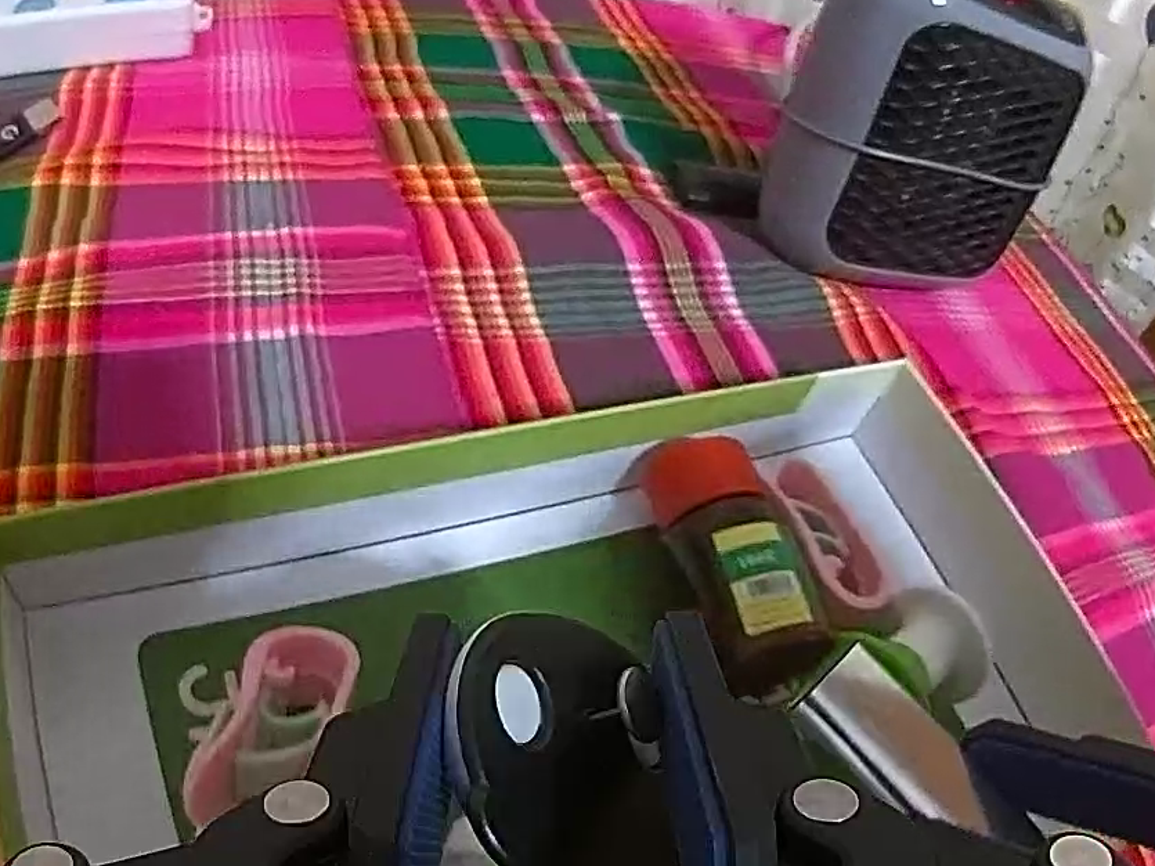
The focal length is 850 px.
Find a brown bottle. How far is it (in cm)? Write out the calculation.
Pixel: (731, 542)
Opposite edges: (694, 588), (797, 543)
Span in pixels = √((797 − 694)² + (588 − 543)²) = 112 px
Actual span ≈ 2.5 cm
Distance from the camera = focal length × actual span / span in pixels = 850 × 2.5 / 112 = 19.0 cm
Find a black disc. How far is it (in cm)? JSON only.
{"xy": [562, 798], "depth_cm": 10.2}
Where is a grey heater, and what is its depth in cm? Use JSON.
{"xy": [931, 105], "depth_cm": 24.7}
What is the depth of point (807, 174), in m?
0.27
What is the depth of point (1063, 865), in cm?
6.1
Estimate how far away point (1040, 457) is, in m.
0.28
